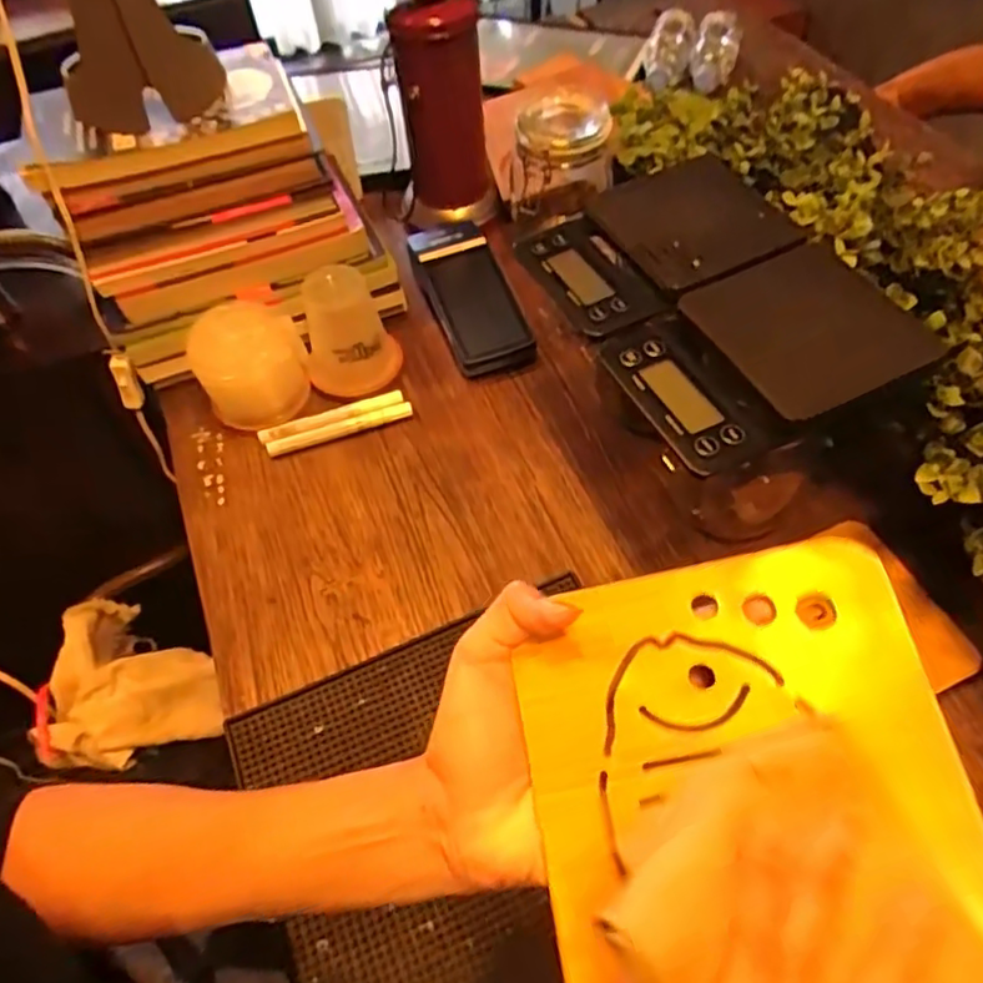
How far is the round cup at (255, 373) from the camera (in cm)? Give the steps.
Opposite edges: (247, 301), (247, 431)
Real span: about 12.7 cm
Span in pixels = 431 - 301 = 130 px
Focal length: about 730 px
Depth = focal length * real span / span in pixels = 730 * 12.7 / 130 = 71.3 cm
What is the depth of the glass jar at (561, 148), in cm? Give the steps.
Opposite edges: (562, 92), (561, 215)
Real span: about 12.5 cm
Span in pixels = sqrt((562 - 561)^2 + (215 - 92)^2) = 123 px
Depth = focal length * real span / span in pixels = 730 * 12.5 / 123 = 74.2 cm
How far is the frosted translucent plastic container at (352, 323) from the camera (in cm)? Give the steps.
Opposite edges: (351, 266), (351, 399)
Real span: about 13.2 cm
Span in pixels = 399 - 266 = 133 px
Depth = focal length * real span / span in pixels = 730 * 13.2 / 133 = 72.5 cm
